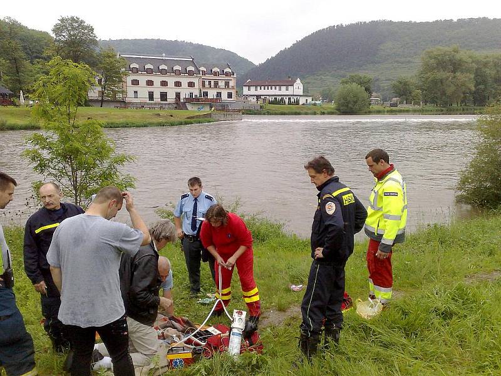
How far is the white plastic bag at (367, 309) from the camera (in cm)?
502.7
